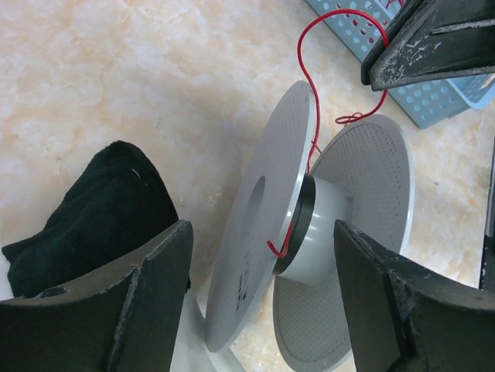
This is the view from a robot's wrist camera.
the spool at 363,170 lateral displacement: Right by 70 mm.
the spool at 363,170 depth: 236 mm.
